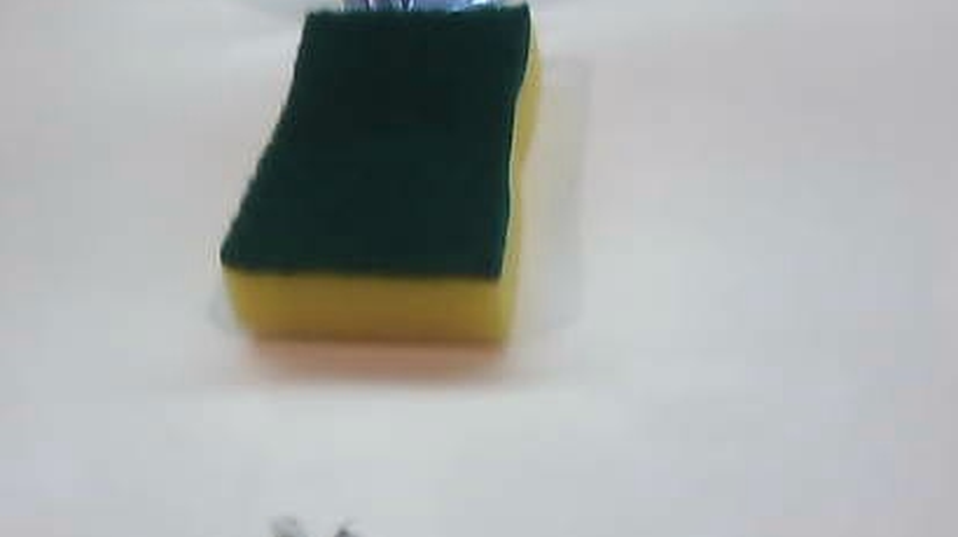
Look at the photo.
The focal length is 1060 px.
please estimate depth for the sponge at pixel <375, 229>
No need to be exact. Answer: 0.26 m
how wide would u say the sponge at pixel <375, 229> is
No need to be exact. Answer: 0.07 m
